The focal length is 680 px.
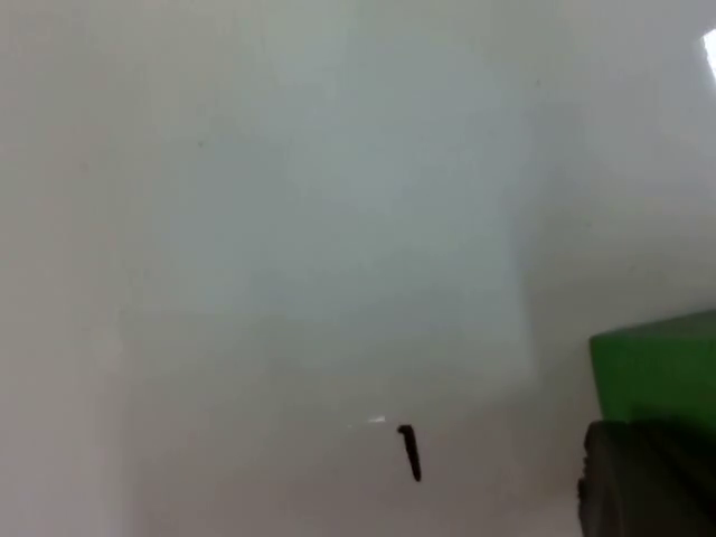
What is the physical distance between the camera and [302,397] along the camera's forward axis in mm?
120

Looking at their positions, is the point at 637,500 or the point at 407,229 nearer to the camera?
the point at 637,500

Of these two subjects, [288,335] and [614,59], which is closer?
[288,335]

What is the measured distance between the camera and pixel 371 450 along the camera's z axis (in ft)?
0.405

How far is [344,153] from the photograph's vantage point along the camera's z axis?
0.126m

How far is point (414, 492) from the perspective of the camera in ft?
0.411

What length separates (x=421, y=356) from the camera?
12.8cm

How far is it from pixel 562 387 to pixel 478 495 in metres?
0.027

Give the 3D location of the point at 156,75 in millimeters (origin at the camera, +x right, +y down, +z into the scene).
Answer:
(-35, -35, 117)

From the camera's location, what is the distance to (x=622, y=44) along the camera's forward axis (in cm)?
14.8

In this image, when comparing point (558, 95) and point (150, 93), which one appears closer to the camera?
point (150, 93)

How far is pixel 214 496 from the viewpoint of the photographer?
0.375ft

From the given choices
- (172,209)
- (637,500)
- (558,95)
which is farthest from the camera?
(558,95)

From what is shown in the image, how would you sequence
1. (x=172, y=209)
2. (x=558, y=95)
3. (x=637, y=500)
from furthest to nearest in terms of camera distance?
(x=558, y=95) → (x=172, y=209) → (x=637, y=500)

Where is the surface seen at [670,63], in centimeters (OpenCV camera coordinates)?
(6.7, -4.8, 15.1)

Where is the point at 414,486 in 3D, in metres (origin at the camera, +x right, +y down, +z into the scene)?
(0.009, 0.037, 0.125)

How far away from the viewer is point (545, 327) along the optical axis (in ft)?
0.448

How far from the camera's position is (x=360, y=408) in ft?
0.405

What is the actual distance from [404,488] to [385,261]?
0.041 meters

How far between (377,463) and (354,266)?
3.6 cm

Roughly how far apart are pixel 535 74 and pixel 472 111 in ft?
0.055

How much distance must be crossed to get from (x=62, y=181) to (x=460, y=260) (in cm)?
7.1

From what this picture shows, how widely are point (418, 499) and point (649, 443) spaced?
0.136ft
